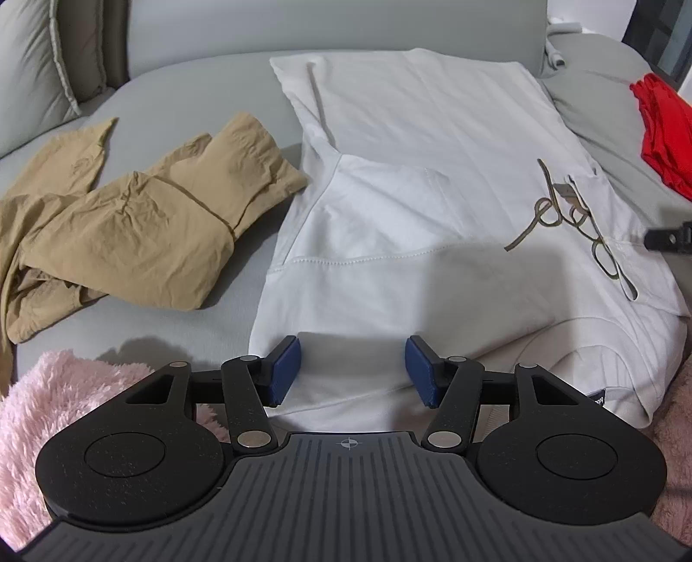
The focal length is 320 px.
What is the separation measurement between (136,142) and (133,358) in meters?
0.289

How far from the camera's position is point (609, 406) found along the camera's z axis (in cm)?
14.4

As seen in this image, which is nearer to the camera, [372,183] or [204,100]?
[372,183]

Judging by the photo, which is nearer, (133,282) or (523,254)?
(133,282)

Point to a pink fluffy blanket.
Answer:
[26, 410]

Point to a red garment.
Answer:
[666,134]

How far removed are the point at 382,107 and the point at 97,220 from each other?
30.4 cm

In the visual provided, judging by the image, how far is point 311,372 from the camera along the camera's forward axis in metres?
0.153

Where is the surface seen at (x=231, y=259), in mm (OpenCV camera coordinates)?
(-78, -8, 199)

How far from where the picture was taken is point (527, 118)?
1.127 ft

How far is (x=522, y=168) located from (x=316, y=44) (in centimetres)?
42.6

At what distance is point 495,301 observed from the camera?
17.7cm

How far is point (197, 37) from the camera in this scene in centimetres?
44.6

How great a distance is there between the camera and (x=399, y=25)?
0.444m

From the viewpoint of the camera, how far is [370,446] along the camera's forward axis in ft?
0.199

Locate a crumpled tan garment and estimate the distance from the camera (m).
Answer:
(143,225), 0.175 m

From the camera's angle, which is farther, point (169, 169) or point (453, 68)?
point (453, 68)

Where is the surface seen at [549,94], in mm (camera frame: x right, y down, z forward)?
(351, -319, 434)

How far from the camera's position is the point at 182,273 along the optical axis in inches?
6.49

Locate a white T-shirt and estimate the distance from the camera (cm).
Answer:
(411,194), 23.1 cm

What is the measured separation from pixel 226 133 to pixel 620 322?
0.313 metres
